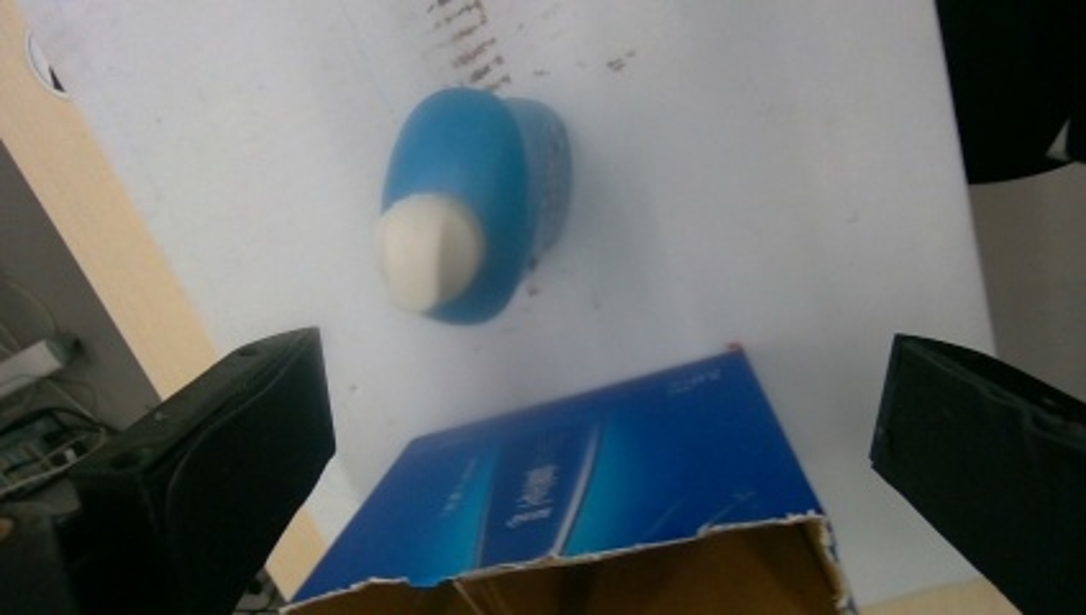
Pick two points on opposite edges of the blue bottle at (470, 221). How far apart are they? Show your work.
True span ≈ 7.9 cm
Edges: (451, 320), (496, 96)
Apparent span = √((496 - 451)² + (320 - 96)²) = 228 px
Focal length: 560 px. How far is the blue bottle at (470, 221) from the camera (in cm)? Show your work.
Depth = focal length · true span / apparent span = 560 · 7.9 / 228 = 19.4 cm
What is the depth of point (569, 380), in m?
0.382
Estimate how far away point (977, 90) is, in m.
0.335
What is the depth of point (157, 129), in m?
0.370
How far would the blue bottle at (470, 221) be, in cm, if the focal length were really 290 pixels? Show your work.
Depth = focal length · true span / apparent span = 290 · 7.9 / 228 = 10.0 cm
